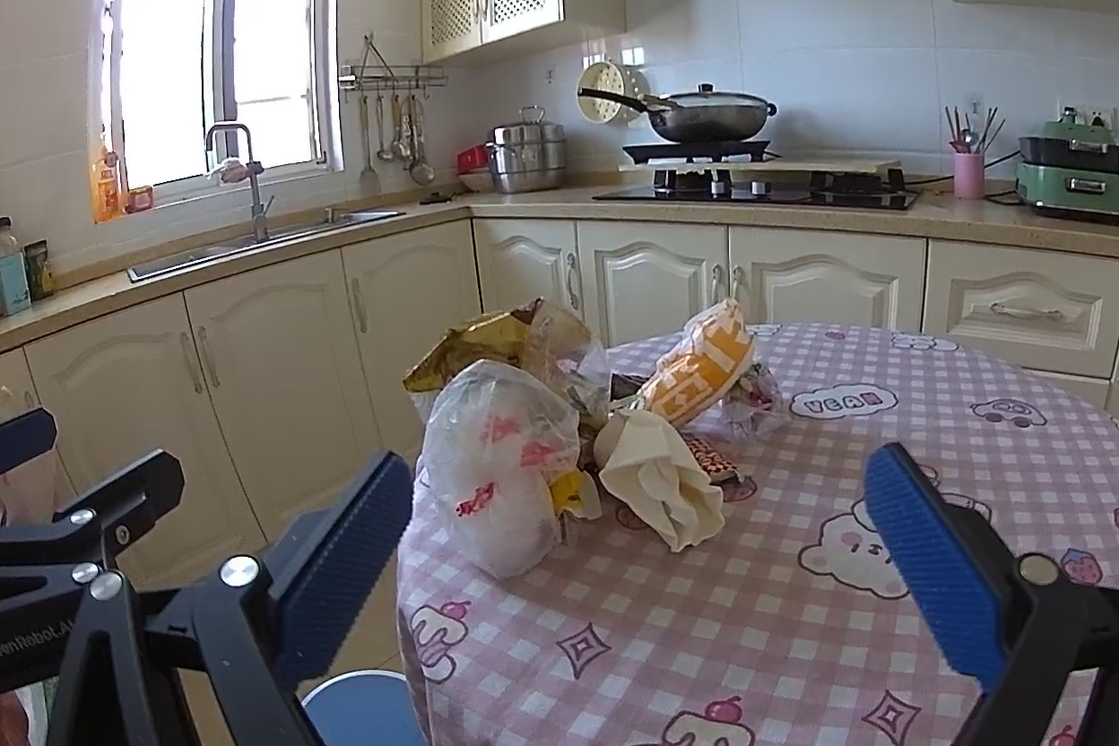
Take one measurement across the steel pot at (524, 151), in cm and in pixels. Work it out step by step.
Physical size ≈ 27.2 cm
Edge pixels: (488, 153), (565, 144)
Size in pixels = sqrt((565 - 488)^2 + (153 - 144)^2) = 78 px
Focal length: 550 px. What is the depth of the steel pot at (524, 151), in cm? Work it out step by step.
Depth = focal length * physical size / size in pixels = 550 * 27.2 / 78 = 191.8 cm
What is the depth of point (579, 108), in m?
1.925
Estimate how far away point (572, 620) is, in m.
0.240
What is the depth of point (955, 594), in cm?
7.2
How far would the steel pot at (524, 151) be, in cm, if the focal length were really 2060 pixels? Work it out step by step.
Depth = focal length * physical size / size in pixels = 2060 * 27.2 / 78 = 718.4 cm
